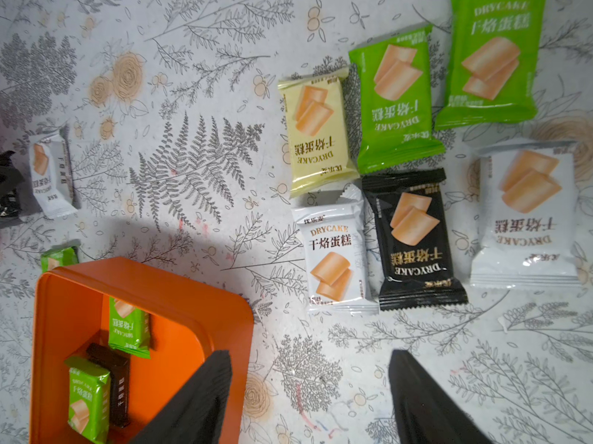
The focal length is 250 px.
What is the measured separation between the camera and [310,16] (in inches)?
7.57

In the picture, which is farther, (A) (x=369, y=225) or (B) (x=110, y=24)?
(B) (x=110, y=24)

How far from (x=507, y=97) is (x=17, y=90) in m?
0.505

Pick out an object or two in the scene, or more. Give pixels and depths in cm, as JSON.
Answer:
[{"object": "pale yellow packet", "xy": [317, 130], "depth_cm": 17.9}, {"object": "dark packet", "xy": [116, 380], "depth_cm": 25.9}]

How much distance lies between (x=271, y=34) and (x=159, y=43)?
11.7 centimetres

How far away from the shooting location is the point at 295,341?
210 millimetres

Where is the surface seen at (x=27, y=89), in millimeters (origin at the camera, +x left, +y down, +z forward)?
(321, -148, 316)

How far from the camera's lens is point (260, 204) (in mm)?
215

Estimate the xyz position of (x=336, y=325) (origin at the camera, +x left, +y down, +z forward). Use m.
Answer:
(-0.032, 0.076, 0.196)

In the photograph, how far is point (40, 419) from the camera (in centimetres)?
24.8

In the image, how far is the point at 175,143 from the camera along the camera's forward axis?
0.244 meters

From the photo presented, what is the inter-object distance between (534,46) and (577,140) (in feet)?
0.190

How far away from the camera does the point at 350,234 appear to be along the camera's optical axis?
175 millimetres

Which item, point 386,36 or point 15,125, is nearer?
point 386,36

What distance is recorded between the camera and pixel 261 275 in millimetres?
218

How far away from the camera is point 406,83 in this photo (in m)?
0.156

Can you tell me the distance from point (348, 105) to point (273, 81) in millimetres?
67

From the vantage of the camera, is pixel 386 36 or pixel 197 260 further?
pixel 197 260
